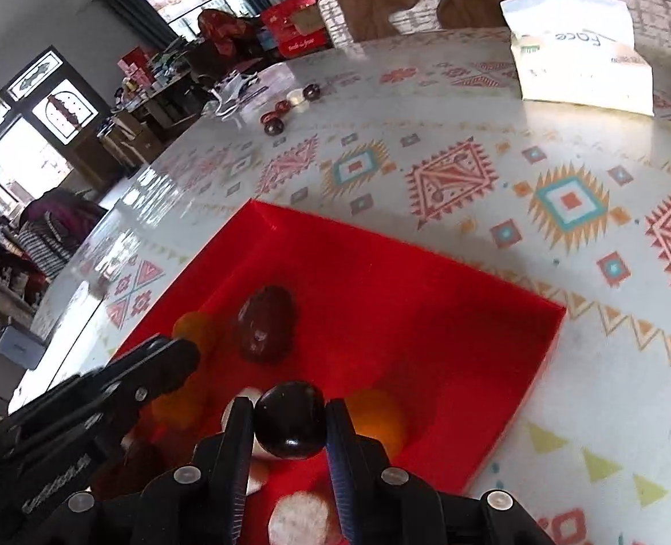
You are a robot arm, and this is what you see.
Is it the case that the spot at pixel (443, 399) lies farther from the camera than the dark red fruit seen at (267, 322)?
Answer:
No
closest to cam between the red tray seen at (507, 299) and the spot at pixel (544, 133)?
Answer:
The red tray seen at (507, 299) is the nearer one.
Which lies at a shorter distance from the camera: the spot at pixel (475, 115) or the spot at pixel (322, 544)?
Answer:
The spot at pixel (322, 544) is closest.
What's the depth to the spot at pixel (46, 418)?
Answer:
Somewhere near 12.8cm.
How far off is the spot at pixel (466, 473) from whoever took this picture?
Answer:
Approximately 12.3cm.
